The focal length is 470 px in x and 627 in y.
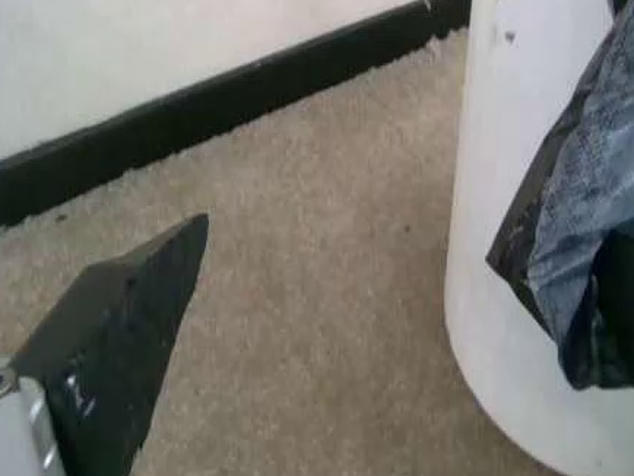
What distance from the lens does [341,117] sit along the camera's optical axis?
553mm

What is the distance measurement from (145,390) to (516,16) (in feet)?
0.604

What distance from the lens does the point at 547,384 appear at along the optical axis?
277 mm

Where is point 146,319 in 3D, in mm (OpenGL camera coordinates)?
(-35, -13, -102)

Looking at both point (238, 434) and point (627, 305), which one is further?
point (238, 434)

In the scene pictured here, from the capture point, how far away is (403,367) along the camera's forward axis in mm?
376

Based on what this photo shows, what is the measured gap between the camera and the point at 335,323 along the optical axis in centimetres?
40.1

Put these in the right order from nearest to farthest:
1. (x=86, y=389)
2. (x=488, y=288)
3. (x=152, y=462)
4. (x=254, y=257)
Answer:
(x=86, y=389) < (x=488, y=288) < (x=152, y=462) < (x=254, y=257)

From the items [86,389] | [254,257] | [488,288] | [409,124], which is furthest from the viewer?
[409,124]

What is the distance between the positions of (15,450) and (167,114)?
46.2 cm

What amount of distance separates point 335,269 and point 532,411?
0.193 metres

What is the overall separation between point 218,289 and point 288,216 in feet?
0.293

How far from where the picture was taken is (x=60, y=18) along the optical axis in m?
0.418

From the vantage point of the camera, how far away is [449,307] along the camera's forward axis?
36.7 cm

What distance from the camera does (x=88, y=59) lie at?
444 millimetres

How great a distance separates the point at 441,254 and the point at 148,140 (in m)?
0.311

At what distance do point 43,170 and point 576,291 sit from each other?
479 mm

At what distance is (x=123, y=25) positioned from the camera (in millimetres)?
445

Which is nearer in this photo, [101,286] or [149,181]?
[101,286]

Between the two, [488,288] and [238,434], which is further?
[238,434]

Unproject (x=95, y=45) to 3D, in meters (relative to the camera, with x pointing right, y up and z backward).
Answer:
(-0.198, 0.130, -0.442)

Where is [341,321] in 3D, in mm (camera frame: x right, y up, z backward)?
(22, -54, -402)

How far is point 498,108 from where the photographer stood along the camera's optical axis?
0.227m
